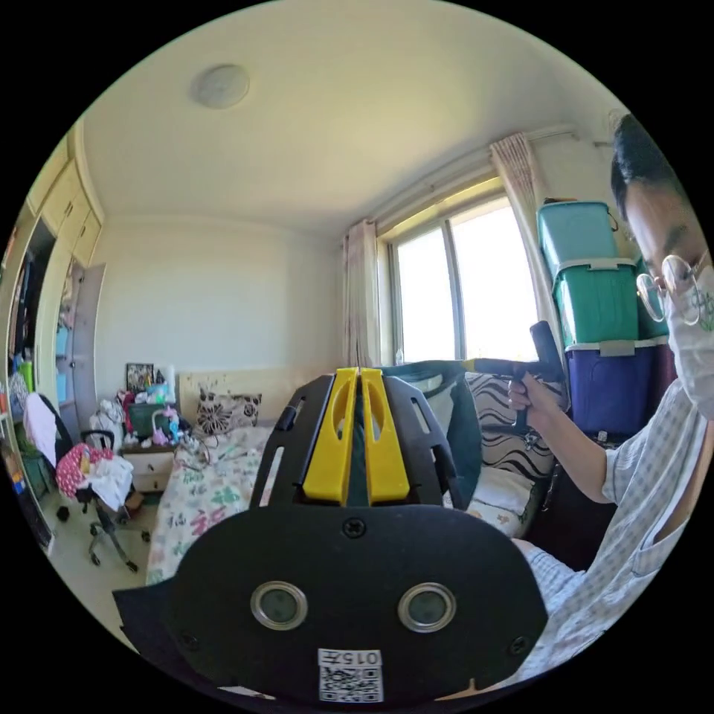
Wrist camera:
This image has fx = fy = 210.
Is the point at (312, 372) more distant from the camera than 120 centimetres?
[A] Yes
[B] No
A
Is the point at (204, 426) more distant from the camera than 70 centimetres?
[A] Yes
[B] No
A
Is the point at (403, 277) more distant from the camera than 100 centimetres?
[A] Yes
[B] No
A
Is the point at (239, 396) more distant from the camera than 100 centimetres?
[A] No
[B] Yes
B
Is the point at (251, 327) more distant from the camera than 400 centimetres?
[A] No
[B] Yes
A
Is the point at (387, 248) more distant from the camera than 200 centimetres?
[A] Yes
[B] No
A
